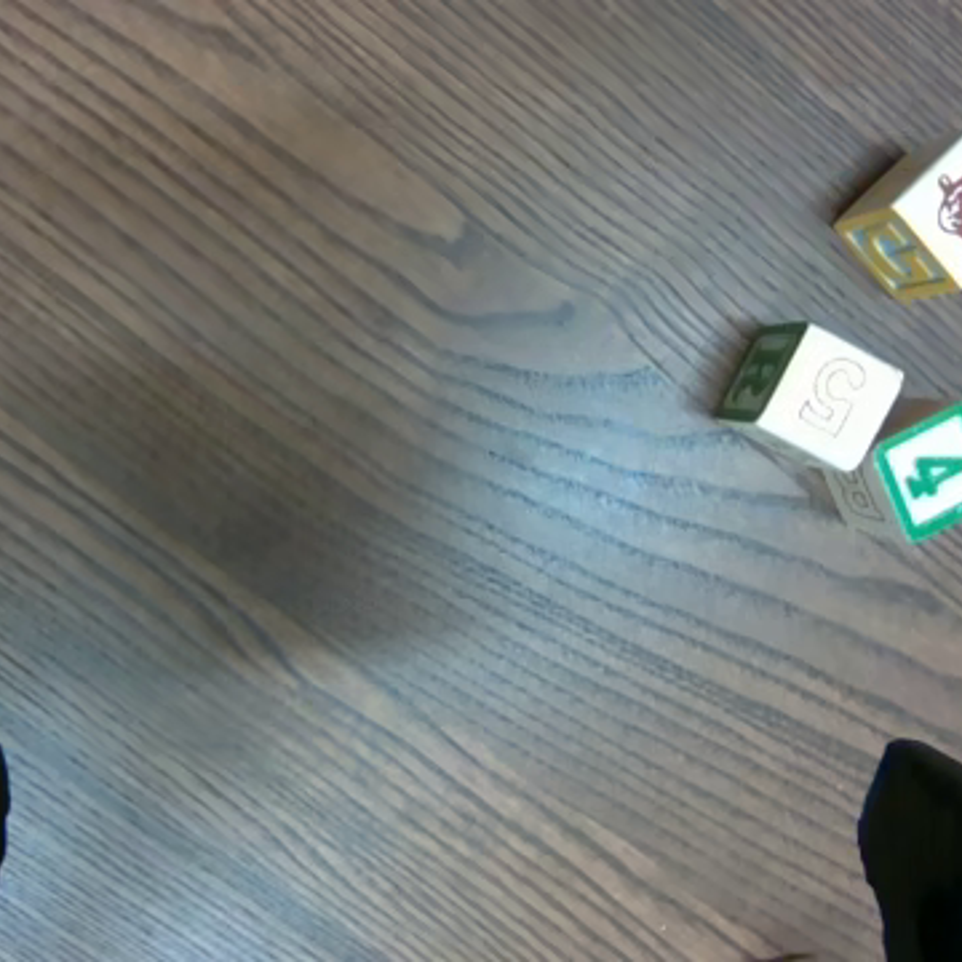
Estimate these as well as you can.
Input: How wide do my fingers need to spread to hold the pale picture cube seen at [811, 396]? I need it in centimeters. Reply in plain English.
Output: Maybe 3.9 cm.
Input: How far are the pale picture cube seen at [811, 396] and the whitish wooden cube seen at [952, 201] from each other? I need it in centimeters. Reply in plain English.
Output: About 6.2 cm.
Input: Range to the whitish wooden cube seen at [952, 201]? I need it in centimeters. Reply in plain English.
Output: The camera is 22.2 cm from the whitish wooden cube seen at [952, 201].
